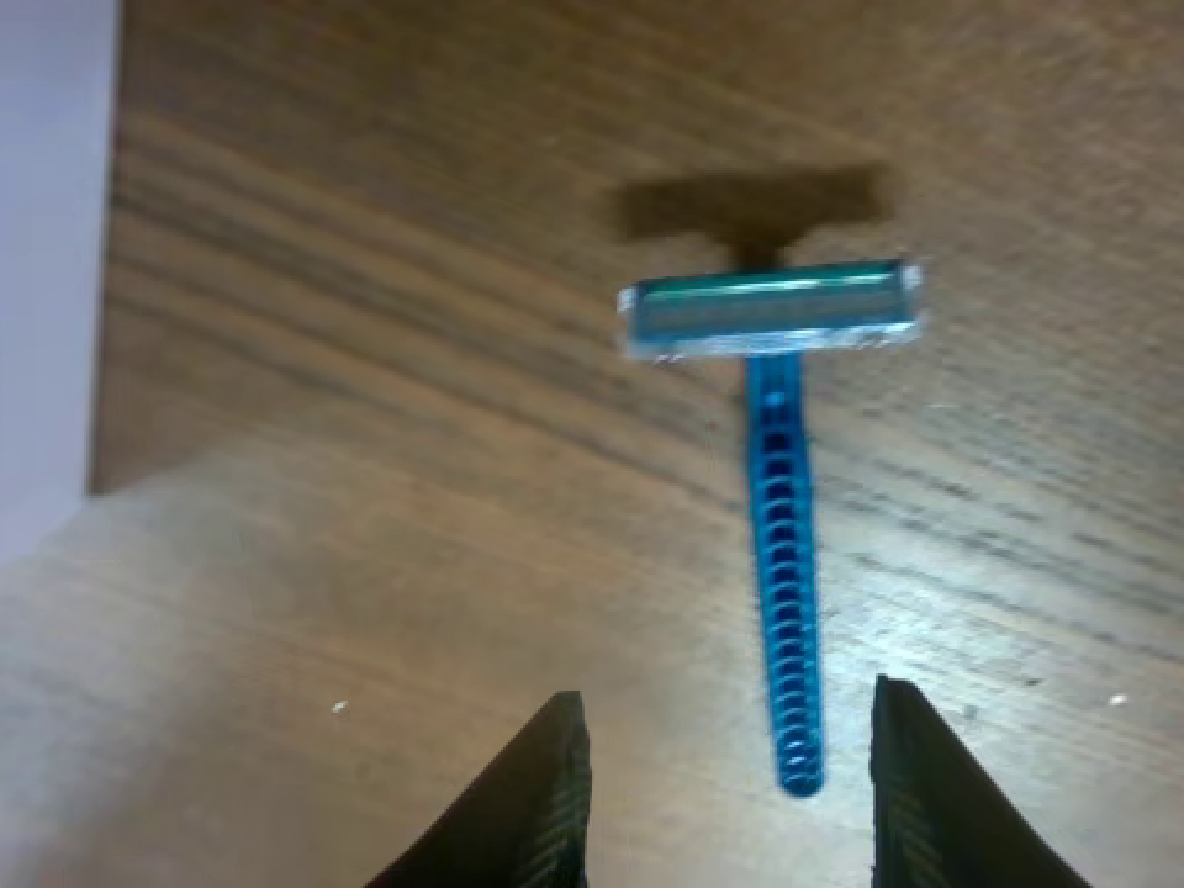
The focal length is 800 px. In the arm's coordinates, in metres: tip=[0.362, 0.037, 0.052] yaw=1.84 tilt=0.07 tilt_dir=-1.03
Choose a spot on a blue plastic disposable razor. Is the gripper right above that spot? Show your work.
Blue plastic disposable razor: pixel (780, 543)
Where the gripper would land: (721, 489)
Gap right in the image ≈ 0.011 m
Gap up in the image ≈ -0.006 m
Image right, in the arm's axes = (cos(yaw), sin(yaw)) = (cos(1.84), sin(1.84)) = (-0.266, 0.964)
Image up, in the arm's axes = (-sin(yaw), cos(yaw)) = (-0.964, -0.266)
Move = gap right × image right + gap up × image up = 0.011 × (-0.266, 0.964) + (-0.006) × (-0.964, -0.266) = (0.003, 0.012) m
Goal = tip + move = (0.362, 0.037) + (0.003, 0.012) = (0.365, 0.049) m
Distance to move = √(0.003² + 0.012²) = 0.012 m
Lined up (within 0.02 m)? 0.012 < 0.02, so yes
